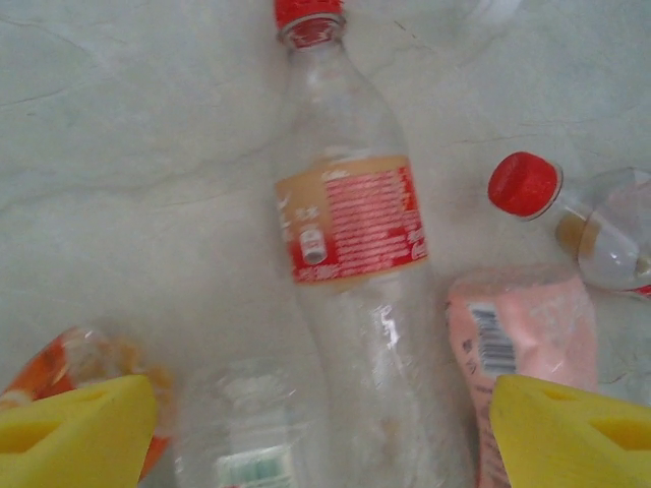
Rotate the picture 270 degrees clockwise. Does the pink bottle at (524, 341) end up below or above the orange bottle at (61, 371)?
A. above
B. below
A

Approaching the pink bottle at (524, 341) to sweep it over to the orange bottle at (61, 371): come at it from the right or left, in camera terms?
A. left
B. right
B

